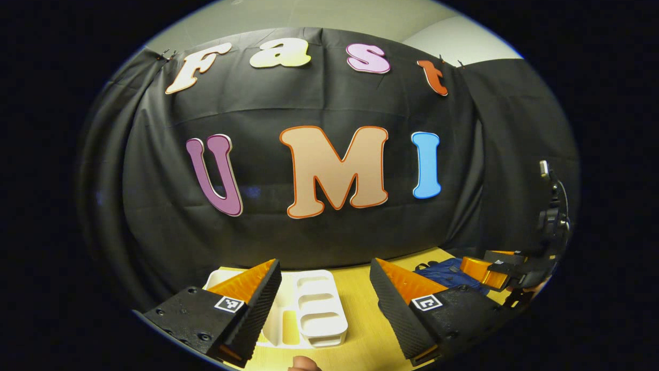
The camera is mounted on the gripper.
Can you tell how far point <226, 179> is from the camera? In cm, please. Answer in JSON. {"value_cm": 40.8}
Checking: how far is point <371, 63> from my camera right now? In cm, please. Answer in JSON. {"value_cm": 49.8}
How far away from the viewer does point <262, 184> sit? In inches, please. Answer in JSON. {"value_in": 19.5}
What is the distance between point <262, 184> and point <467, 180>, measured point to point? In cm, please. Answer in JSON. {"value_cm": 86.4}
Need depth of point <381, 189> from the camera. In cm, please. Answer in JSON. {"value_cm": 56.0}
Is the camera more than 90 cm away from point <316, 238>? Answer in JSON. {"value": false}
